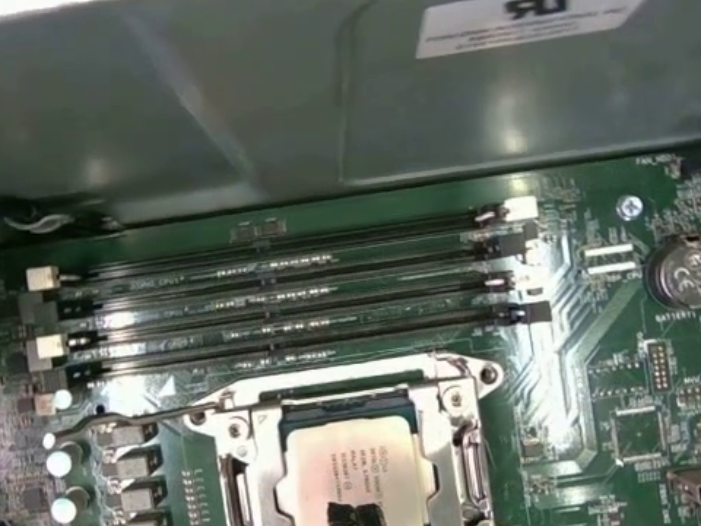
The actual distance between the spot at pixel (622,196) and the cpu cover at (460,446) is close to 9.5 centimeters.
The depth of the spot at pixel (565,444) is 18.5 centimeters.
The cpu cover at (460,446) sits 17.8 centimeters from the camera.
In the comparison between the spot at pixel (622,196) and the spot at pixel (298,28), the closer to the camera is the spot at pixel (298,28).
